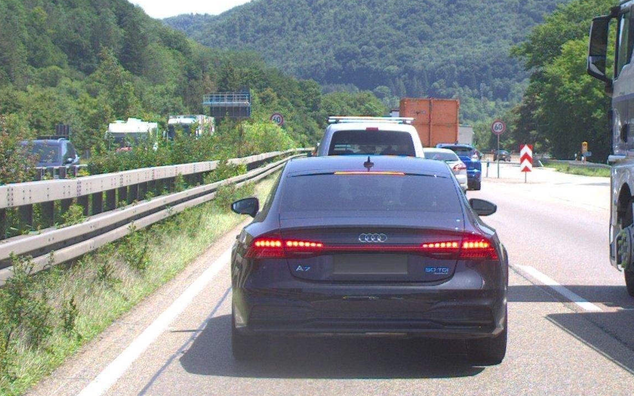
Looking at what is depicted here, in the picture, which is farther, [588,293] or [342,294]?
[588,293]

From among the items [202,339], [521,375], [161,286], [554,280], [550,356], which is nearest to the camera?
[521,375]

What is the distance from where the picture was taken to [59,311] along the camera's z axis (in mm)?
12772

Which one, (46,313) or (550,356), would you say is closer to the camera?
(46,313)

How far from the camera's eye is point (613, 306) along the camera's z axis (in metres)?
18.0

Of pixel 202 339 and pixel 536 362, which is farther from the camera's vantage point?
pixel 202 339

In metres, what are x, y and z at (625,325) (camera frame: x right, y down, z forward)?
(2.62, 1.08, 16.14)

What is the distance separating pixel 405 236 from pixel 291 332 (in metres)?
0.92

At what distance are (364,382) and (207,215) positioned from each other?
17.9m

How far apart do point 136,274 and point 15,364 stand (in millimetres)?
7628

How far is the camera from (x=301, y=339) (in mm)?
11762

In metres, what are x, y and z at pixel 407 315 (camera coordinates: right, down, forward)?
(0.55, 0.72, 11.70)

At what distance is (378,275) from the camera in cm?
1179

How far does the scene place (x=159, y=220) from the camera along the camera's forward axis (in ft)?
79.4

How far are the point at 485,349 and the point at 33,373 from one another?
280 cm

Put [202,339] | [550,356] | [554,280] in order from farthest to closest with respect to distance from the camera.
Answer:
[554,280]
[202,339]
[550,356]

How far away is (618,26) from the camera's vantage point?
19.6 metres

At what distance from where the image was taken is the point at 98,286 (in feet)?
53.5

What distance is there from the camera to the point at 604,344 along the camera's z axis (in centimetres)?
1468

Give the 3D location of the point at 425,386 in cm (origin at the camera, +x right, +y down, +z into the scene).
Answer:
(69, 119, 1210)

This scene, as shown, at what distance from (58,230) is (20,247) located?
3.93 meters

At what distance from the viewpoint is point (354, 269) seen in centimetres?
1143

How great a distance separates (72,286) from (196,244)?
8.17 m
